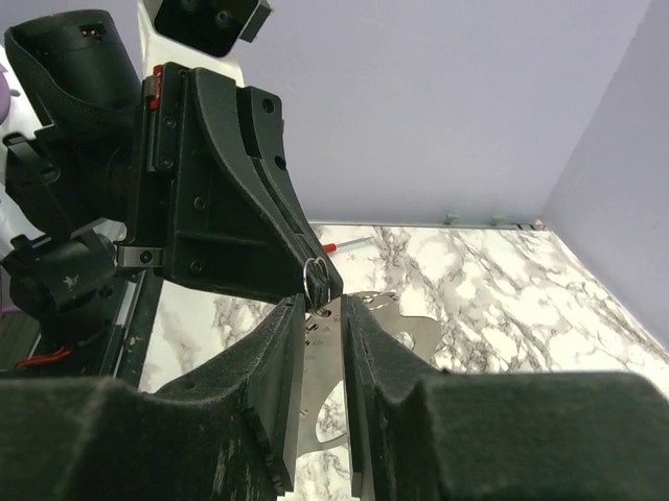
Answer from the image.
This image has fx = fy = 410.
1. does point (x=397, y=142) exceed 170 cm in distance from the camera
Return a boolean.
false
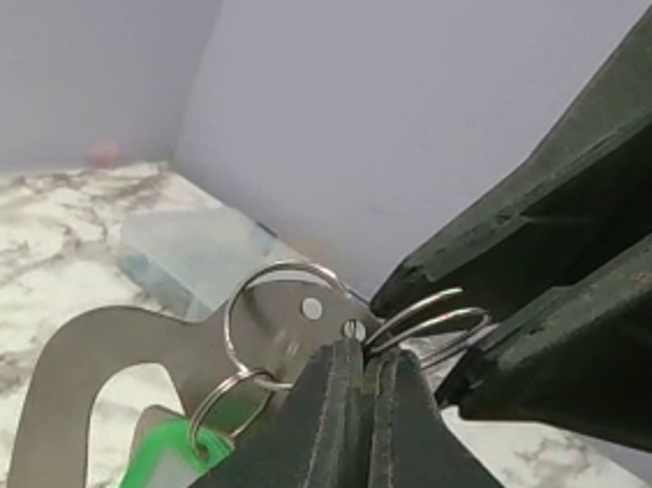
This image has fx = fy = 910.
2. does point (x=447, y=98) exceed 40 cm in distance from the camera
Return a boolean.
true
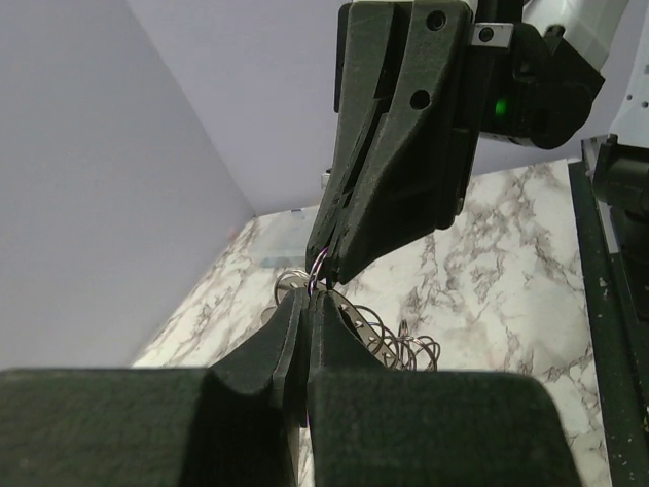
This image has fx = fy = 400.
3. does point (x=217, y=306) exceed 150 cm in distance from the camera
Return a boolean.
false
